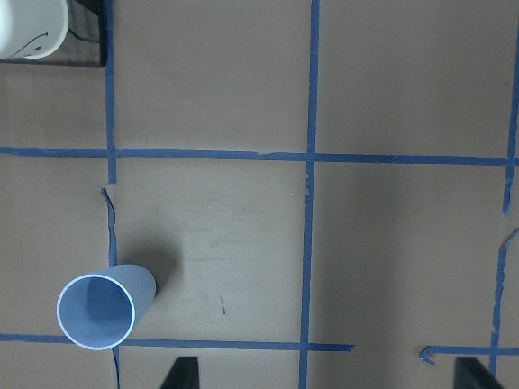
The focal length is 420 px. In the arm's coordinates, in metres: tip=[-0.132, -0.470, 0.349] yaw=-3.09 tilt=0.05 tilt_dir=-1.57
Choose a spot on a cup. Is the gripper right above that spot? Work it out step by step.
Cup: pixel (101, 305)
Where the gripper would land: (302, 245)
Offset right in the picture ≈ -0.238 m
Offset up in the picture ≈ -0.063 m
Picture right, in the arm's axes = (cos(yaw), sin(yaw)) = (cos(-3.09), sin(-3.09)) = (-0.999, -0.052)
Picture up, in the arm's axes = (-sin(yaw), cos(yaw)) = (0.052, -0.999)
Move = offset right · picture right + offset up · picture up = -0.238 · (-0.999, -0.052) + (-0.063) · (0.052, -0.999) = (0.234, 0.075) m
New position = tip + move = (-0.132, -0.470) + (0.234, 0.075) = (0.102, -0.395) m
Length of the move = √(0.234² + 0.075²) = 0.246 m
Lined up (within 0.02 m)? 0.246 ≥ 0.02, so no
